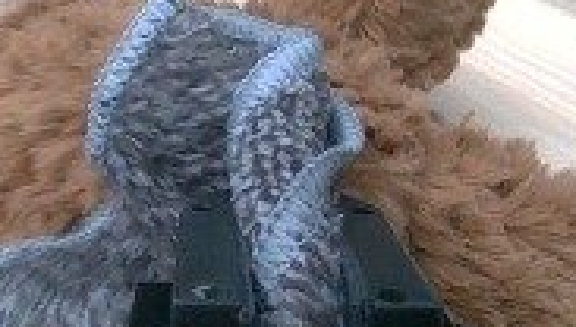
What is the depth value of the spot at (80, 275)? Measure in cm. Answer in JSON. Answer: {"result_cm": 9.6}
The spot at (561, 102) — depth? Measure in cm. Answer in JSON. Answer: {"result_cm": 27.7}
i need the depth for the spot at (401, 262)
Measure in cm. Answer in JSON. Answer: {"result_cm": 8.4}
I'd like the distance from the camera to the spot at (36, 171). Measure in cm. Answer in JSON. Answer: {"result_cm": 14.3}
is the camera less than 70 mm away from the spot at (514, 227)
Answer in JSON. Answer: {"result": false}
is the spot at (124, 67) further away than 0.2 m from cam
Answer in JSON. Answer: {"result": false}
